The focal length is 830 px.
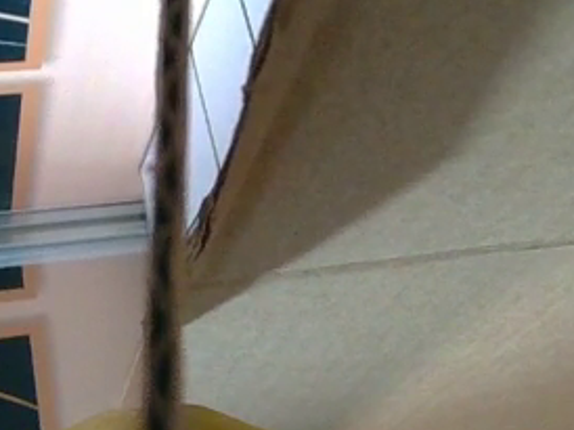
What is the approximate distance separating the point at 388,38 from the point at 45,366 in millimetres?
723

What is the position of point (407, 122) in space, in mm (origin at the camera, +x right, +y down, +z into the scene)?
(12, -9, 87)

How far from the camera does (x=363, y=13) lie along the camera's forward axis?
2.84 inches

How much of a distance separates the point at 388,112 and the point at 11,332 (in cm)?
72.1

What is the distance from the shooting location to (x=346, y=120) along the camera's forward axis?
84mm

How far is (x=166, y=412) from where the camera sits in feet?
0.27

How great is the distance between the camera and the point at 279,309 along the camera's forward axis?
11.6 centimetres

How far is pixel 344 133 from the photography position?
3.38 inches

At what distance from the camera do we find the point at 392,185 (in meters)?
0.10

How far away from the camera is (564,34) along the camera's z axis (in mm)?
80

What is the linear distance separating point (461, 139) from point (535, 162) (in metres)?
0.01

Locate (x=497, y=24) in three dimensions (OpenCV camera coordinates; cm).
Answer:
(1.8, -1.7, 7.7)

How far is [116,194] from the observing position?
770 millimetres

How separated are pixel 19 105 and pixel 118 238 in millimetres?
241

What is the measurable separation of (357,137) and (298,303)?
0.04 meters

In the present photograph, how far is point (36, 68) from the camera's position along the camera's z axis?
0.53m

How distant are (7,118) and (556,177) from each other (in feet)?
1.78

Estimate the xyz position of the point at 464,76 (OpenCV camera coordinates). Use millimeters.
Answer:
(17, -13, 82)
